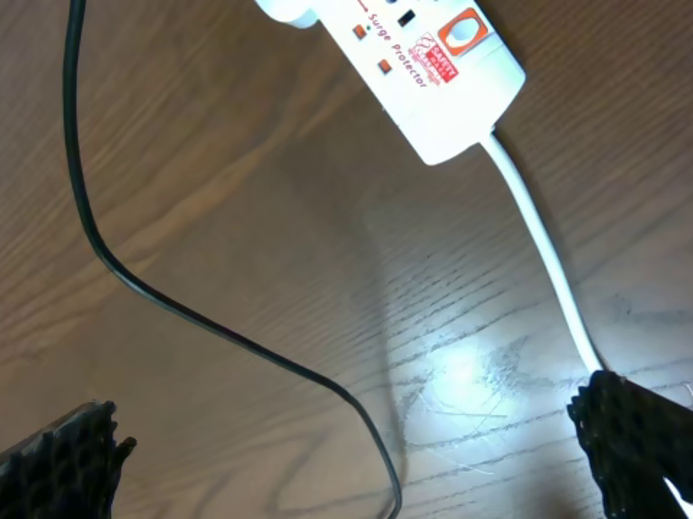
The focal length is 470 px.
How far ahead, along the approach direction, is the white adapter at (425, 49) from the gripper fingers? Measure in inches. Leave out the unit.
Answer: 7.3
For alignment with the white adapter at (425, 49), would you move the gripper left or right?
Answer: right
